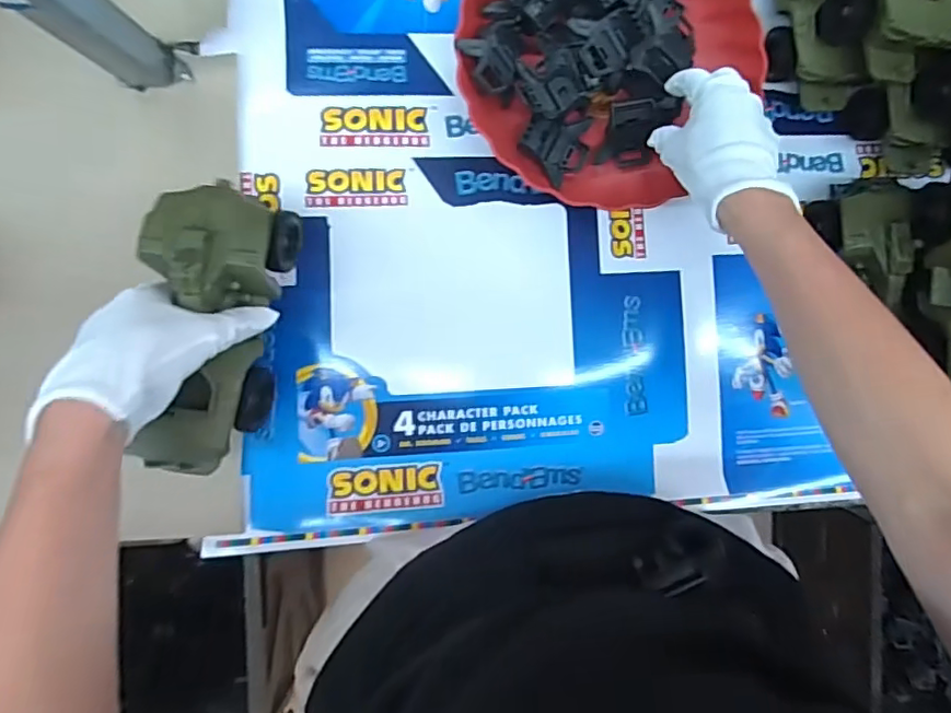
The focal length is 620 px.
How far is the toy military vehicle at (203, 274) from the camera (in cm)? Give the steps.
Endpoints: (228, 182), (175, 473)
Physical span ≈ 19.8 cm
Span in pixels = sqrt((228 - 175)^2 + (473 - 182)^2) = 296 px
Distance from the camera = focal length * physical span / span in pixels = 620 * 19.8 / 296 = 41.5 cm
